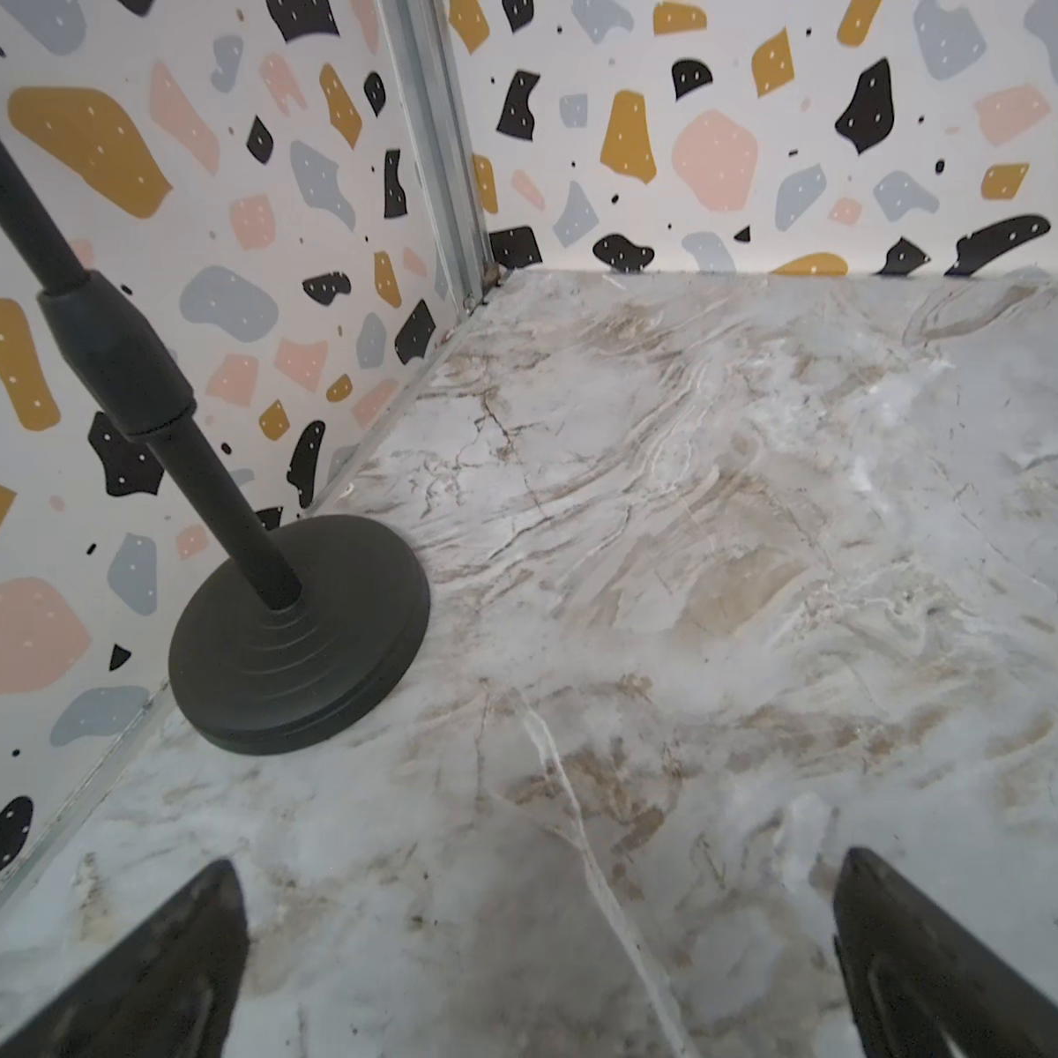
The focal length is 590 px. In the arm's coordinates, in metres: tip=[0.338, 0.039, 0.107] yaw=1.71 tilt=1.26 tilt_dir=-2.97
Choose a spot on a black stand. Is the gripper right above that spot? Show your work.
Black stand: at (301, 629)
Where the gripper would land: (582, 1014)
Offset right in the picture ≈ -0.107 m
Offset up in the picture ≈ 0.121 m
Picture right, in the arm's axes = (cos(yaw), sin(yaw)) = (cos(1.71), sin(1.71)) = (-0.139, 0.990)
Picture up, in the arm's axes = (-sin(yaw), cos(yaw)) = (-0.990, -0.139)
Move = offset right · picture right + offset up · picture up = -0.107 · (-0.139, 0.990) + 0.121 · (-0.990, -0.139) = (-0.105, -0.123) m
New position = tip + move = (0.338, 0.039) + (-0.105, -0.123) = (0.233, -0.084) m
Distance to move = √((-0.105)² + (-0.123)²) = 0.162 m
Lined up (within 0.02 m)? 0.162 ≥ 0.02, so no
